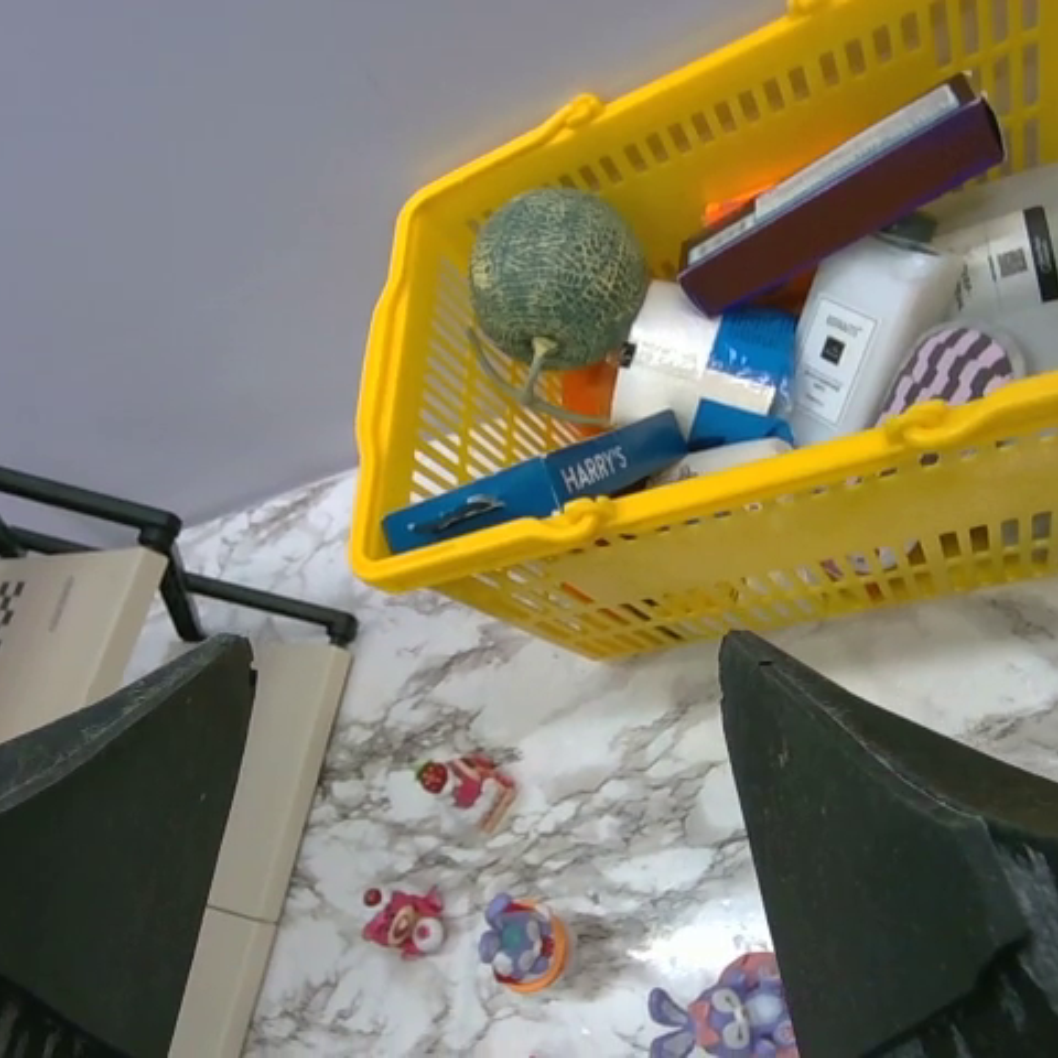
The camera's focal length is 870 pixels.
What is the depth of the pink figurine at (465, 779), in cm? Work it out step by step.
Physical size ≈ 5.8 cm
Endpoints: (444, 763), (506, 809)
Size in pixels = √((506 - 444)² + (809 - 763)²) = 77 px
Depth = focal length × physical size / size in pixels = 870 × 5.8 / 77 = 65.5 cm
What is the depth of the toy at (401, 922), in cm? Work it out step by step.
Physical size ≈ 5.3 cm
Endpoints: (366, 924), (441, 921)
Size in pixels = √((441 - 366)² + (924 - 921)²) = 75 px
Depth = focal length × physical size / size in pixels = 870 × 5.3 / 75 = 61.5 cm
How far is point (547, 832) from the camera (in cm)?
61.2
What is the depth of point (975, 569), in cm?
49.9
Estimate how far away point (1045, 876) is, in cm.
5.6
